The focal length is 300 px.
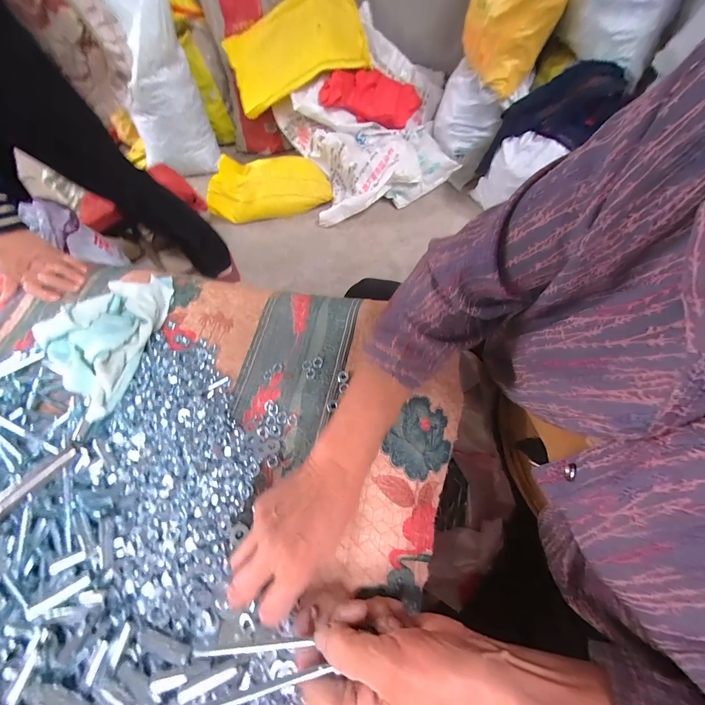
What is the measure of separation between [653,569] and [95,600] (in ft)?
1.455

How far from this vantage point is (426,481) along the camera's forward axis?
0.335m

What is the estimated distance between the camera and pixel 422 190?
1.320 meters

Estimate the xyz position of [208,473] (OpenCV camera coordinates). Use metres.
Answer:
(-0.156, 0.131, 0.325)

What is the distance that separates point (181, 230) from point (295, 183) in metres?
0.570

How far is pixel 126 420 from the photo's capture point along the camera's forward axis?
0.365m

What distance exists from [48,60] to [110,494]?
2.972 ft

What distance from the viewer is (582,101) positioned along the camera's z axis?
3.279 feet

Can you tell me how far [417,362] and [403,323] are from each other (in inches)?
1.58

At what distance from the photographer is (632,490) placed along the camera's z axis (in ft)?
0.620

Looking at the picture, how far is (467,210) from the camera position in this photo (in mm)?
1269

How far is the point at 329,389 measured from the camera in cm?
36.8

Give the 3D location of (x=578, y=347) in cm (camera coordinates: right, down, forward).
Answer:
(17.2, -0.4, 22.8)

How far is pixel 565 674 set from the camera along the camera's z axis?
0.217 m

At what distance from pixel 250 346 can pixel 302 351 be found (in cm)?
7.6

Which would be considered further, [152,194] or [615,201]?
[152,194]

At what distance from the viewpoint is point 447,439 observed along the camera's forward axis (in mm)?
360

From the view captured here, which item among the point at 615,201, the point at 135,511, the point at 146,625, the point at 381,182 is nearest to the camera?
the point at 615,201

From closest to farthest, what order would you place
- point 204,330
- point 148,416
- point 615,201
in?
point 615,201
point 148,416
point 204,330

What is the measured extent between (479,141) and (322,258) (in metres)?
0.860

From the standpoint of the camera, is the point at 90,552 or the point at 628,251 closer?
the point at 628,251

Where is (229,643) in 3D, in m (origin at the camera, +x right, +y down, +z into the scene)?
(-0.108, 0.255, 0.263)

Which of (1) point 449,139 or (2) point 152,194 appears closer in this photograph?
(2) point 152,194
